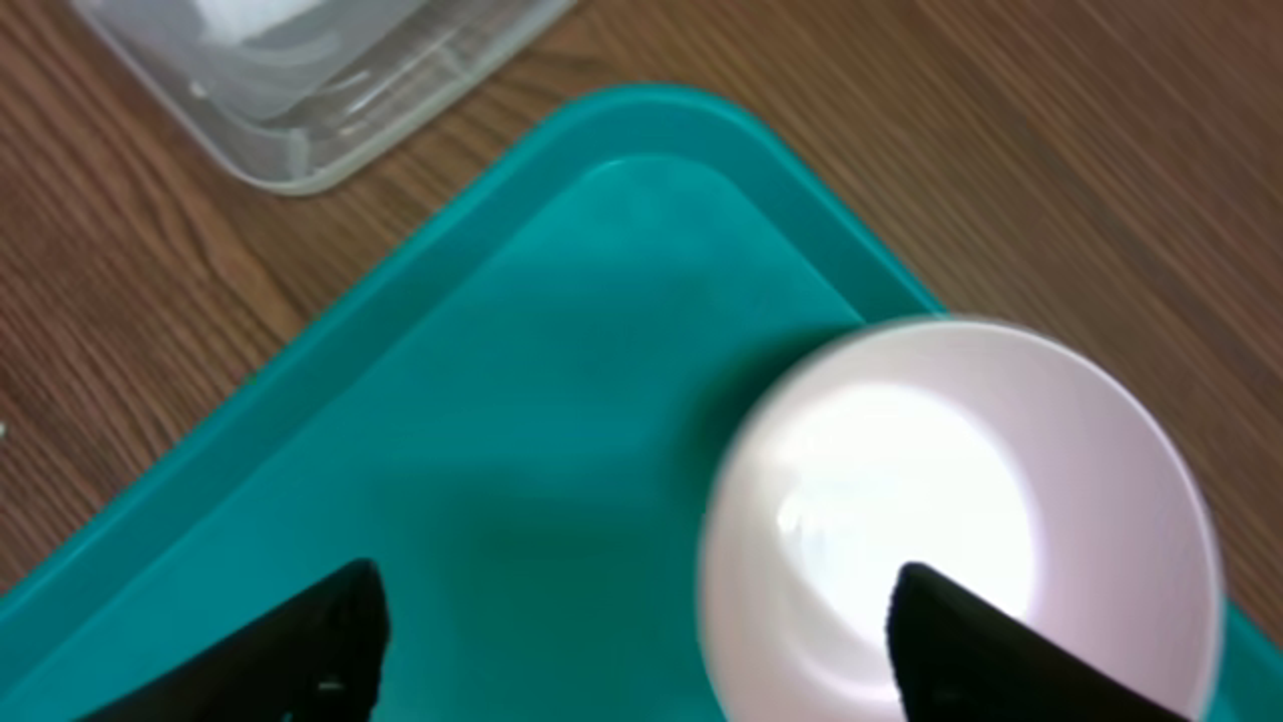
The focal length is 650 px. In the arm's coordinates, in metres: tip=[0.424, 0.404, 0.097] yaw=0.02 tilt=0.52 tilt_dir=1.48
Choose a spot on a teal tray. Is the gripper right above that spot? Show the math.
Teal tray: pixel (474, 438)
Where the gripper would land: (616, 505)
Offset right in the picture ≈ -0.042 m
Offset up in the picture ≈ 0.019 m
Picture right, in the arm's axes = (cos(yaw), sin(yaw)) = (cos(0.02), sin(0.02)) = (1.000, 0.020)
Picture up, in the arm's axes = (-sin(yaw), cos(yaw)) = (-0.020, 1.000)
Move = offset right * picture right + offset up * picture up = -0.042 * (1.000, 0.020) + 0.019 * (-0.020, 1.000) = (-0.042, 0.018) m
Goal = tip + move = (0.424, 0.404) + (-0.042, 0.018) = (0.382, 0.422) m
Distance to move = sqrt((-0.042)^2 + 0.018^2) = 0.046 m
Lined up (within 0.02 m)? 0.046 >= 0.02, so no
